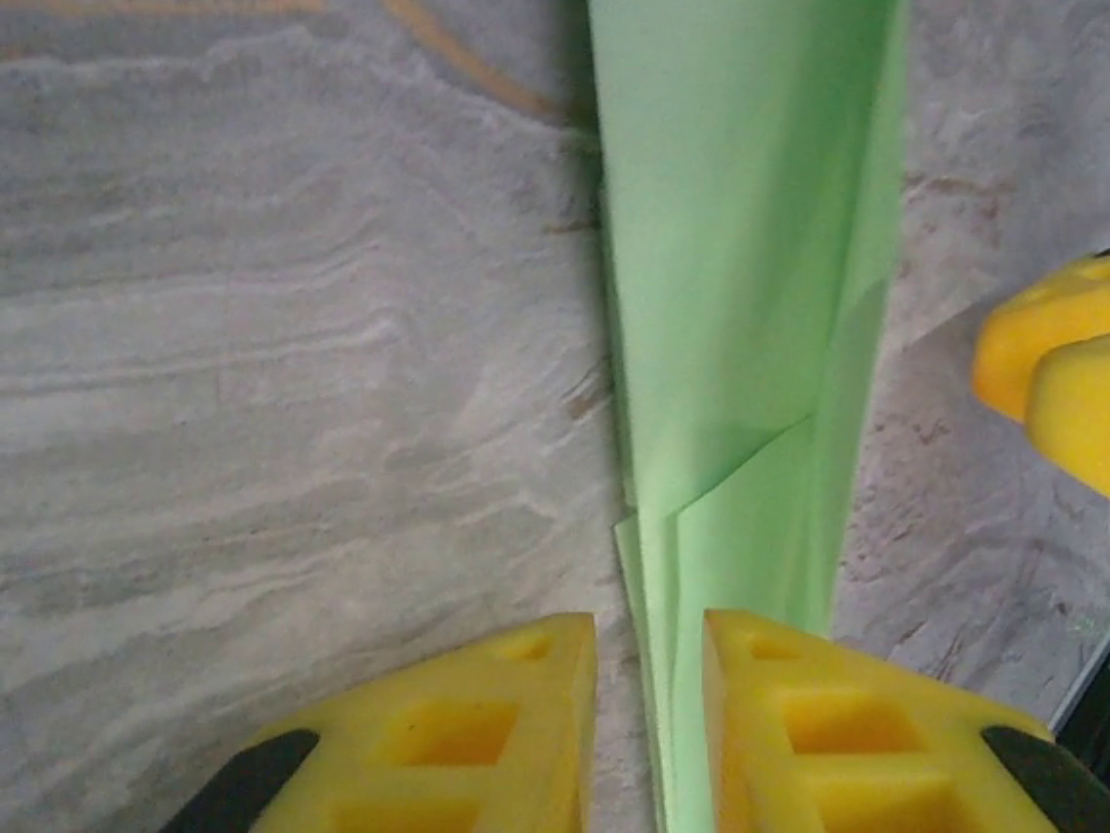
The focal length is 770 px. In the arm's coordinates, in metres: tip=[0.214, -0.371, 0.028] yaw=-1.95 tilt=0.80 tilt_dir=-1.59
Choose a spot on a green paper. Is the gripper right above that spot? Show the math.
Green paper: at (749, 16)
Spot straight below the gripper: (581, 616)
Gap right in the image ≈ 0.028 m
Gap up in the image ≈ 0.079 m
Image right, in the arm's axes = (cos(yaw), sin(yaw)) = (cos(-1.95), sin(-1.95)) = (-0.370, -0.929)
Image up, in the arm's axes = (-sin(yaw), cos(yaw)) = (0.929, -0.370)
Move = gap right × image right + gap up × image up = 0.028 × (-0.370, -0.929) + 0.079 × (0.929, -0.370) = (0.063, -0.055) m
Target = tip + move = (0.214, -0.371) + (0.063, -0.055) = (0.277, -0.426) m
Length of the move = √(0.063² + (-0.055)²) = 0.084 m
Lined up (within 0.02 m)? 0.084 ≥ 0.02, so no
